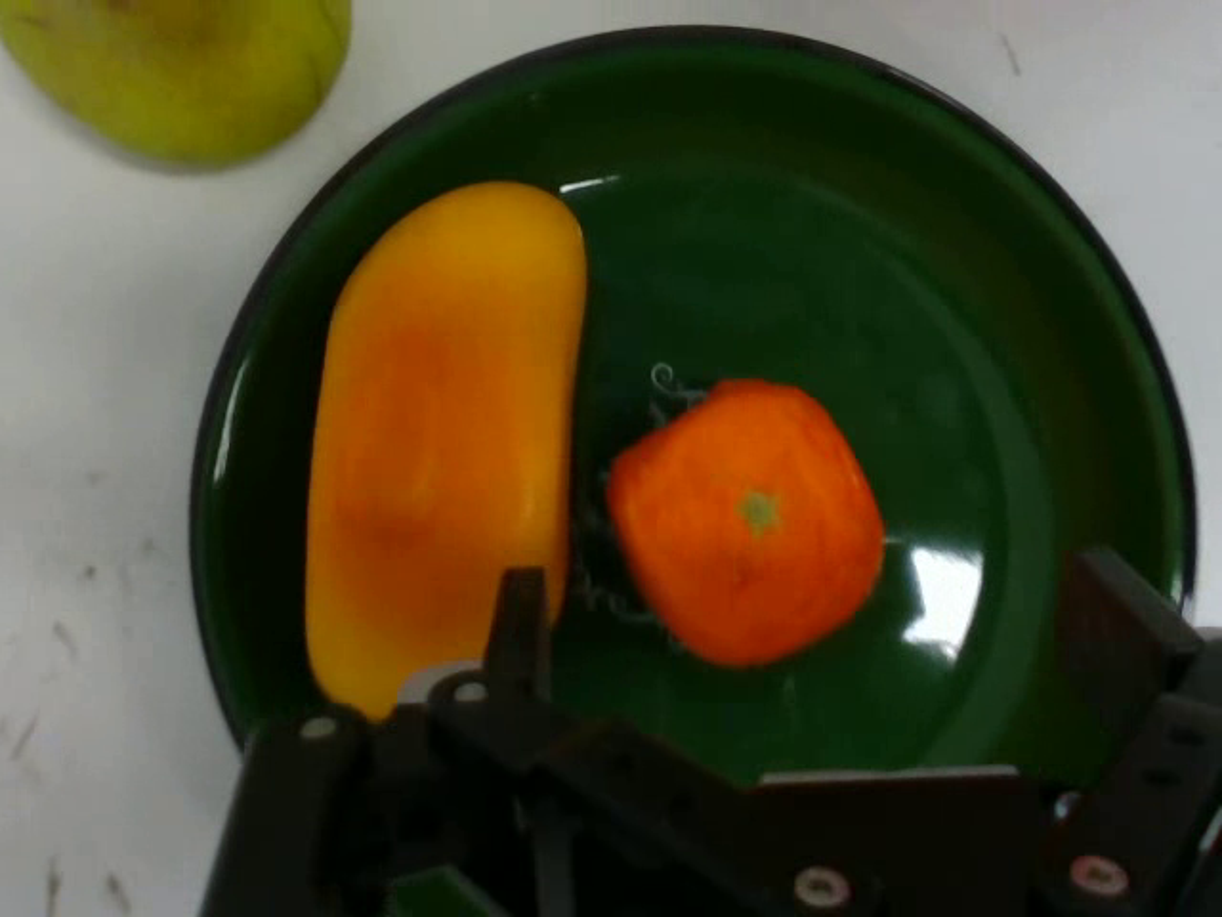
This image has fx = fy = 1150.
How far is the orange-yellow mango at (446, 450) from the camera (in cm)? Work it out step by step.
Actual size: about 5.6 cm
Endpoints: (314, 441), (570, 459)
Size in the image = sqrt((570 - 314)^2 + (459 - 441)^2) = 257 px
Distance from the camera = focal length * actual size / size in the image = 1150 * 5.6 / 257 = 25.1 cm
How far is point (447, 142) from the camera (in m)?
0.27
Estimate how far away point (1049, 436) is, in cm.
27.6
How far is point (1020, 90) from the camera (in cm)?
28.7
